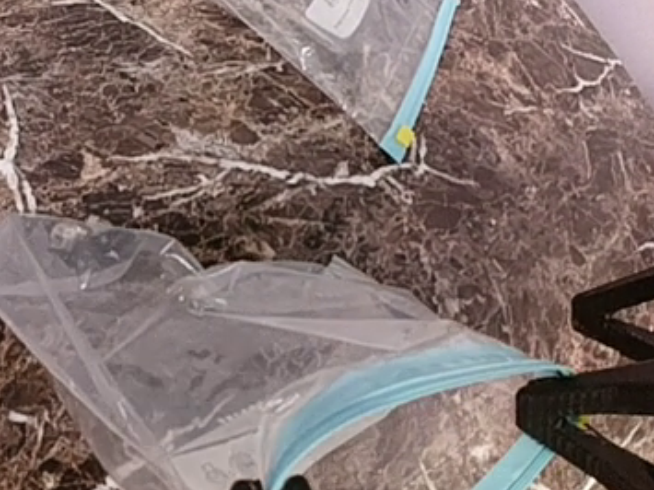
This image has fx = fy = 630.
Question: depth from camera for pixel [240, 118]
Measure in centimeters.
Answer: Close to 32.8 cm.

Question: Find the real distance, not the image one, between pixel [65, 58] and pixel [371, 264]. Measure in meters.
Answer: It comes to 0.189 m.

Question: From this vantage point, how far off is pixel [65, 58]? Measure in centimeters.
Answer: Around 29.0 cm.

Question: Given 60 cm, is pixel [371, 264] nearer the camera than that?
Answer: Yep.

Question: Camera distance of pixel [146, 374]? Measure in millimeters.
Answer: Roughly 235 mm.

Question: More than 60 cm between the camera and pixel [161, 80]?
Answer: Nope.

